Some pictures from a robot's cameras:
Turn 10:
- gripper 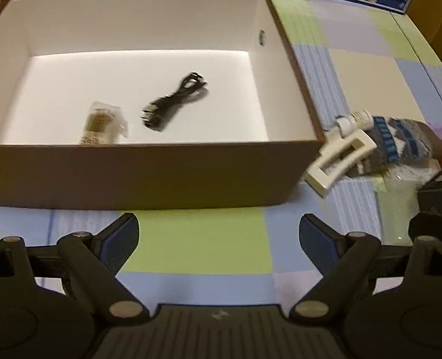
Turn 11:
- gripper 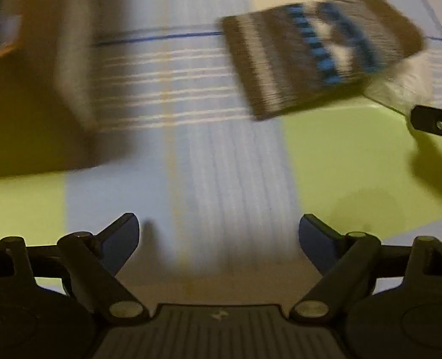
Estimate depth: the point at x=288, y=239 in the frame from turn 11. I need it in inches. 7.2 in
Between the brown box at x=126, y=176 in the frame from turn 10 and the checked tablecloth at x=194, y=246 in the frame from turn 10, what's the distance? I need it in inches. 3.8 in
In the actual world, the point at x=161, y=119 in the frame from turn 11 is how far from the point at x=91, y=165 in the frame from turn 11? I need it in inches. 2.1 in
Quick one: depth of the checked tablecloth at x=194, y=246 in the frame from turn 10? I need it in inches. 11.6 in
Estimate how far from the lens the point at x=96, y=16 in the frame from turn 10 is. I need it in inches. 13.6 in
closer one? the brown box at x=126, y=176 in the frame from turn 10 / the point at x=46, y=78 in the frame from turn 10 the brown box at x=126, y=176 in the frame from turn 10
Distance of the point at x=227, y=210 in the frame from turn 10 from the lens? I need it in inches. 12.5 in
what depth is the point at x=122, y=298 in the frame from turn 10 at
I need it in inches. 2.7 in
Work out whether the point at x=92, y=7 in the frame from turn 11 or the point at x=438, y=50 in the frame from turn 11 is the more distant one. the point at x=438, y=50 in the frame from turn 11
